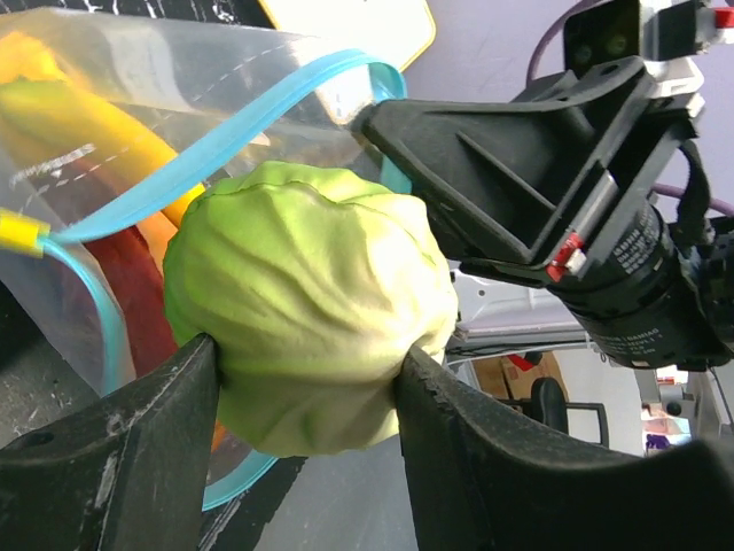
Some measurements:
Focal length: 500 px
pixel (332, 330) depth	4.8in
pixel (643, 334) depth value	10.0in
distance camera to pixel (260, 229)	4.9in
